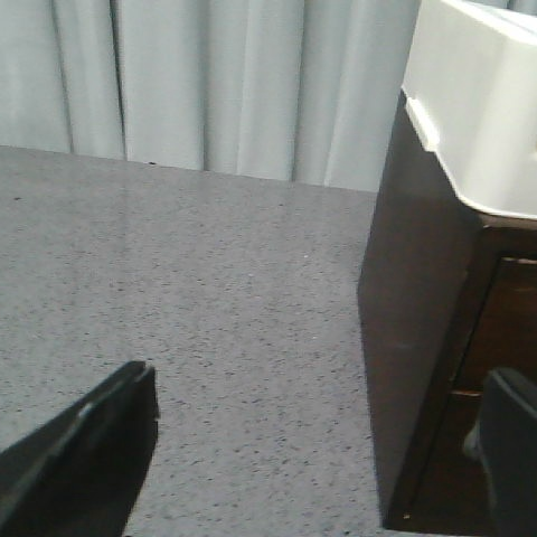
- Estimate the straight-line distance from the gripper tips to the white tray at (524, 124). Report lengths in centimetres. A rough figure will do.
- That's about 16 cm.
